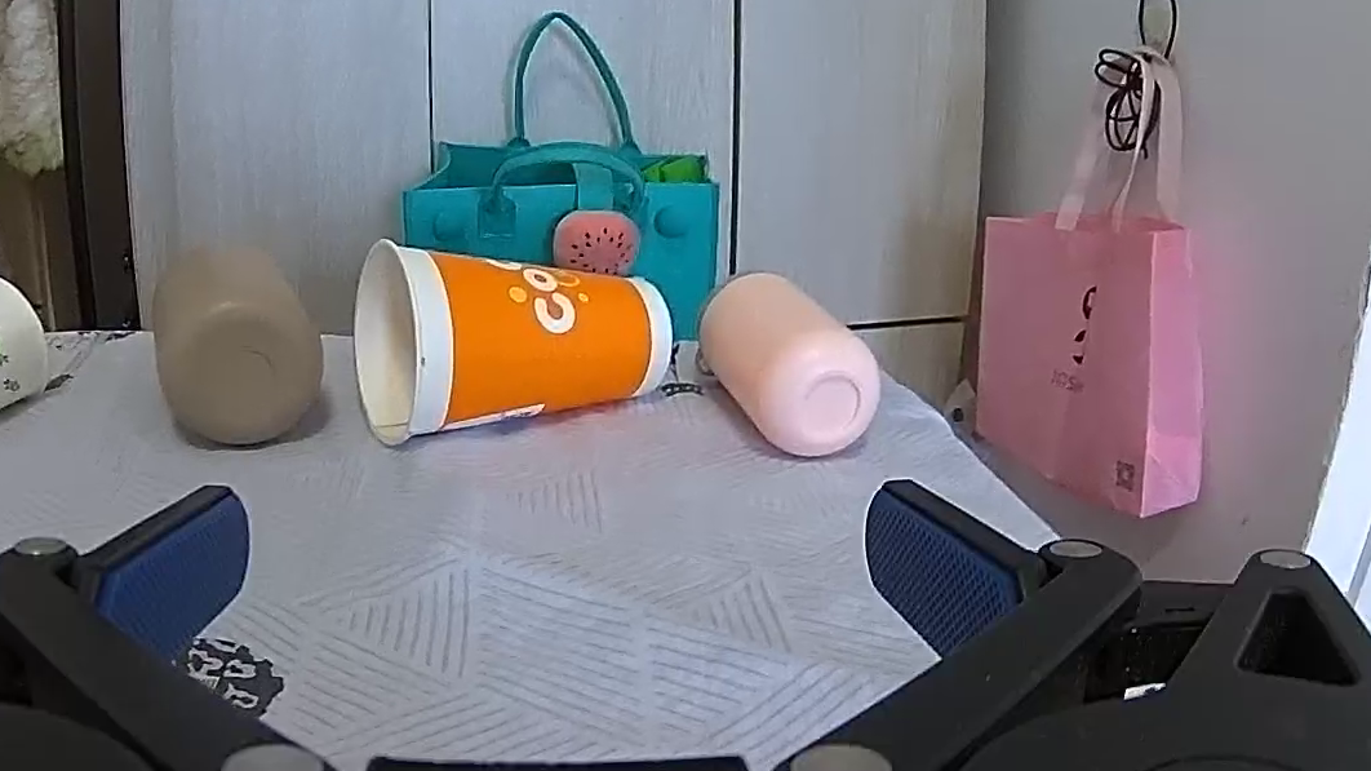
Q: Dragging the mouse pointer from the orange paper cup seen at (x=458, y=340) to the pink cup seen at (x=795, y=368) in this image, which way would it move, left or right?
A: right
Q: Which side edge of the image, left or right, would the pink bag seen at (x=1090, y=328) reach first if pushed sideways along the shortest route out?
A: right
Q: If the left and right halves of the photo were swapped, would the orange paper cup seen at (x=458, y=340) end up in the left half?
A: no
